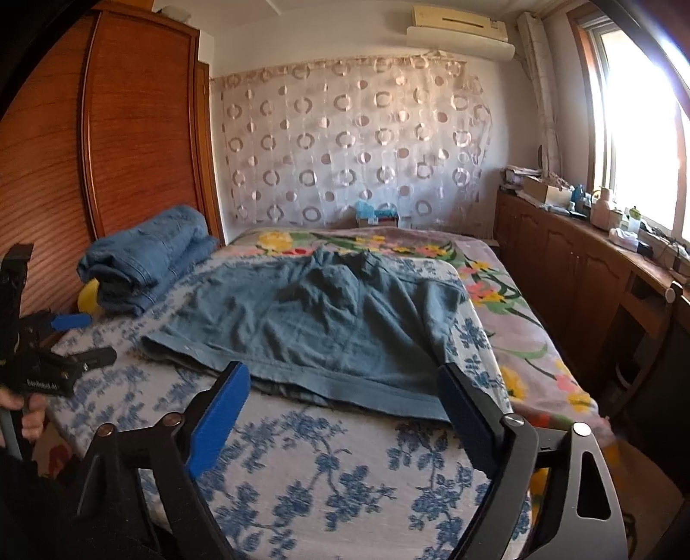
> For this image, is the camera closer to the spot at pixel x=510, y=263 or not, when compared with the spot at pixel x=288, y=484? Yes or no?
no
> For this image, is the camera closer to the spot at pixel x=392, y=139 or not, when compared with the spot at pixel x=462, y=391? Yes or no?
no
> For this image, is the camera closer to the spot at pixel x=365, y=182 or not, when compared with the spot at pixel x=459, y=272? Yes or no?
no
